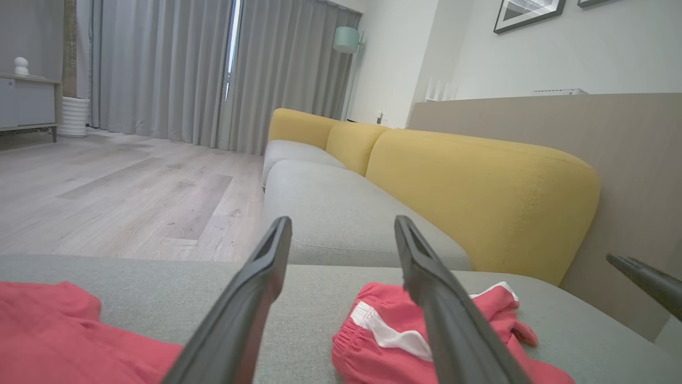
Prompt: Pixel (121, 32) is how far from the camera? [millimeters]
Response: The depth is 2654 mm.

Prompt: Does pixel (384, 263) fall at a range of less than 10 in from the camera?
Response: no

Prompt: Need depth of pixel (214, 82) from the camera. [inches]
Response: I'd say 120.3 in.

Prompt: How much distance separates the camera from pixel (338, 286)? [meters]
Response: It's 0.376 m away.

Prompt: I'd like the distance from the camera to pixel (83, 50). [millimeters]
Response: Somewhere near 2532 mm.

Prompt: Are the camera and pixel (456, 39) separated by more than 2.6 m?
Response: no

